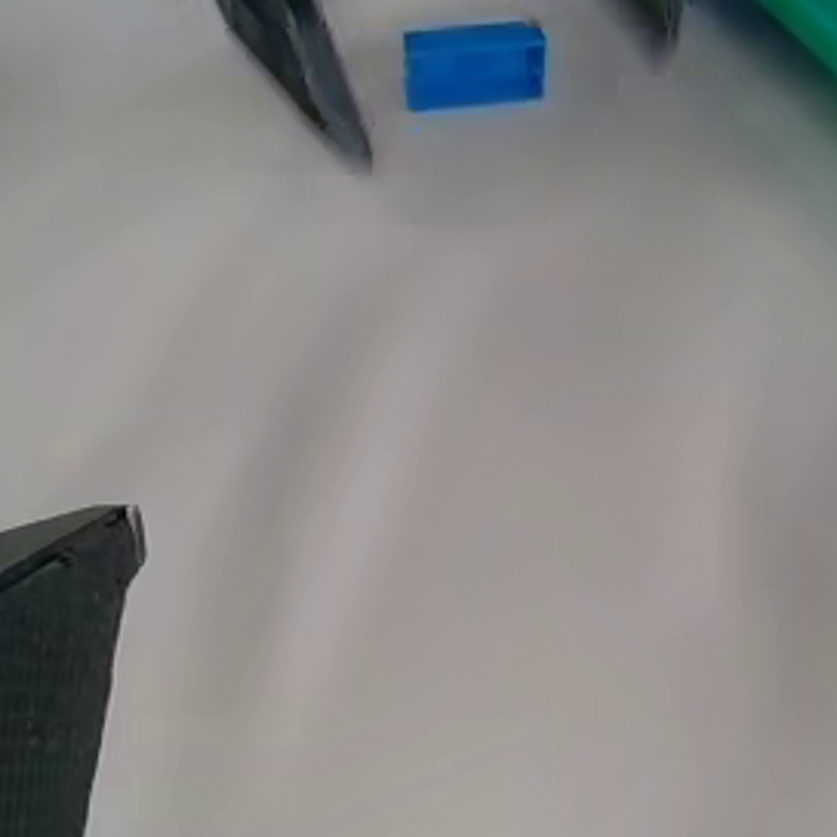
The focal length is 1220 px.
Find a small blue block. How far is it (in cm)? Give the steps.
Location: (463, 63)
Opposite edges: (407, 72), (545, 58)
Size in pixels = sqrt((545 - 407)^2 + (72 - 58)^2) = 139 px
True size ≈ 3.1 cm
Depth = focal length * true size / size in pixels = 1220 * 3.1 / 139 = 27.2 cm
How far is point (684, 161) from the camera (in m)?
0.267
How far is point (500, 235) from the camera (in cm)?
25.2
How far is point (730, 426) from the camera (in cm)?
22.2
